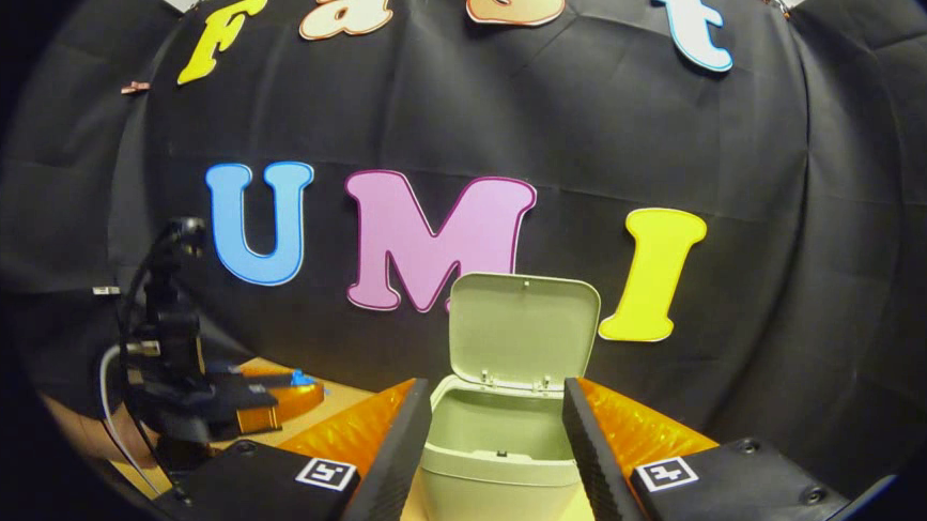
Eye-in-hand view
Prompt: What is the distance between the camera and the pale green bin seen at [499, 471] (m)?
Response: Depth: 0.26 m.

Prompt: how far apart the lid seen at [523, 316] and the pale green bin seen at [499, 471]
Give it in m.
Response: Around 0.23 m, point to point.

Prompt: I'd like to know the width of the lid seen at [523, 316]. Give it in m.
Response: Roughly 0.20 m.

